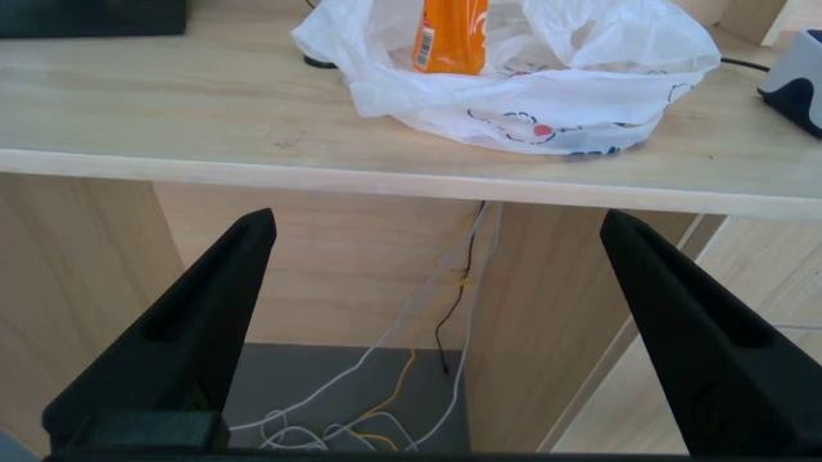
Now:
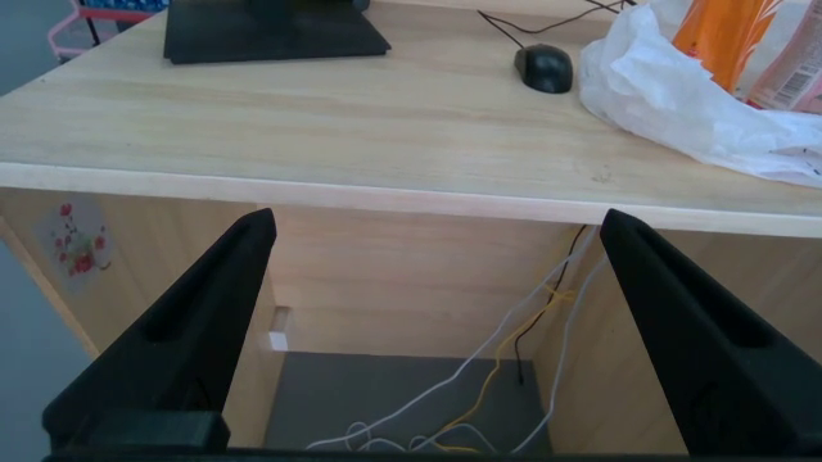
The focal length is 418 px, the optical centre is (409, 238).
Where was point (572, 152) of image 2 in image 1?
[281, 119]
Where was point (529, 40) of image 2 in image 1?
hidden
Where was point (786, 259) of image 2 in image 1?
[593, 237]
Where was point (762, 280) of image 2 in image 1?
[579, 259]
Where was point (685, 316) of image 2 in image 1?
on the gripper
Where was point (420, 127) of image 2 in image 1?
[143, 97]
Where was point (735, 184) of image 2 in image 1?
[430, 148]
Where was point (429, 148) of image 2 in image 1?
[131, 115]
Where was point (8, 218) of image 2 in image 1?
out of view
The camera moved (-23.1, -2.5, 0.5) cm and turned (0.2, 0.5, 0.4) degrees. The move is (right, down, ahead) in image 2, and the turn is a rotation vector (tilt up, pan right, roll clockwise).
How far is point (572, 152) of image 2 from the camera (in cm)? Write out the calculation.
In image 1: (281, 119)
Lens distortion: small
Without the rotation = (281, 119) rotated by (-0.2, -0.5, -0.4) degrees = (276, 121)
Shift in x = 276 − 572 = -296 px
Pixels from centre = 276 − 409 = -133 px
Depth = (focal length × move right − pixels from centre × move ahead) ÷ shift = (418 × (-23.1) − (-133) × 0.5) ÷ (-296) = (-9655.8 − (-66.5)) ÷ (-296) = -9589.3 ÷ (-296) = 32.4 cm
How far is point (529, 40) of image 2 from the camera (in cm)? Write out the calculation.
In image 1: hidden, so can't triangulate
Depth ≈ 51.9 cm
